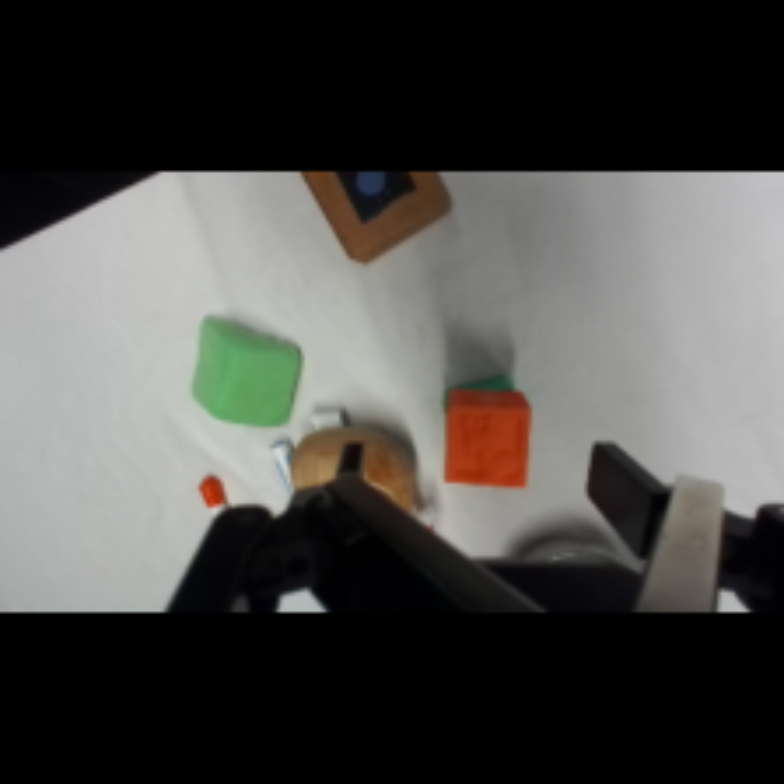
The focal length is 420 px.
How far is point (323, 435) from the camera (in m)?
0.349
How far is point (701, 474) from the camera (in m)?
0.361
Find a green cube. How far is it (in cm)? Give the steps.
Location: (243, 376)
Opposite edges: (197, 365), (296, 387)
Span in the image = sqrt((296 - 197)^2 + (387 - 365)^2) = 101 px
Real span: about 8.9 cm
Depth = focal length * real span / span in the image = 420 * 8.9 / 101 = 37.0 cm
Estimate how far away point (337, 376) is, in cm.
39.1
